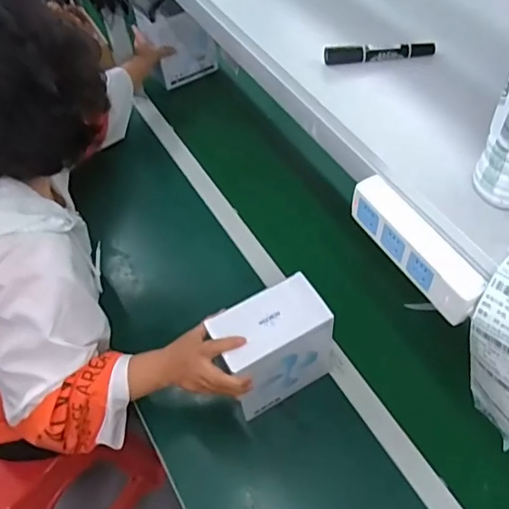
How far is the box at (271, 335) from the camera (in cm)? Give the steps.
Edge pixels: (227, 369), (332, 314)
Physical size across the line of sight ≈ 18.4 cm
Size in pixels = √((332 − 227)² + (369 − 314)²) = 119 px
Focal length ≈ 510 px
Distance from the camera = focal length × physical size ÷ size in pixels = 510 × 18.4 ÷ 119 = 78.9 cm
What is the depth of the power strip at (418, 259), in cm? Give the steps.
Edge pixels: (354, 189), (473, 309)
Physical size across the line of sight ≈ 17.0 cm
Size in pixels = √((473 − 354)² + (309 − 189)²) = 169 px
Distance from the camera = focal length × physical size ÷ size in pixels = 510 × 17.0 ÷ 169 = 51.3 cm
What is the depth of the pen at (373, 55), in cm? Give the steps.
Edge pixels: (323, 55), (435, 51)
Physical size across the line of sight ≈ 13.9 cm
Size in pixels = √((435 − 323)² + (55 − 51)²) = 112 px
Distance from the camera = focal length × physical size ÷ size in pixels = 510 × 13.9 ÷ 112 = 63.3 cm
